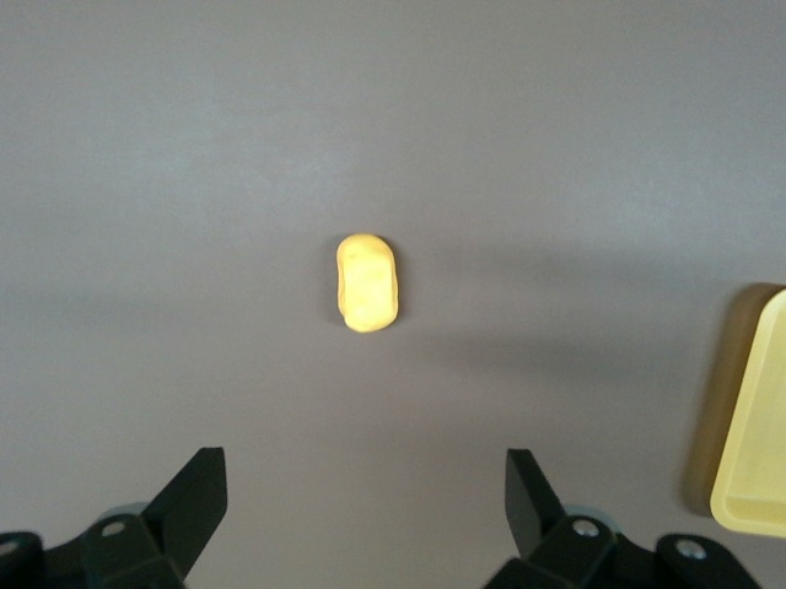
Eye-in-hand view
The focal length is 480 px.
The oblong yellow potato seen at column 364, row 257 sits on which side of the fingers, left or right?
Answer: I'd say left.
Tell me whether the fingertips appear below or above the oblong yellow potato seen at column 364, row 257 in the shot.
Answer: The fingertips appear below the oblong yellow potato seen at column 364, row 257 in the shot.
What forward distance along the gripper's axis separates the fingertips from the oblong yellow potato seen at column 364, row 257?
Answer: Estimated 10.0 inches.
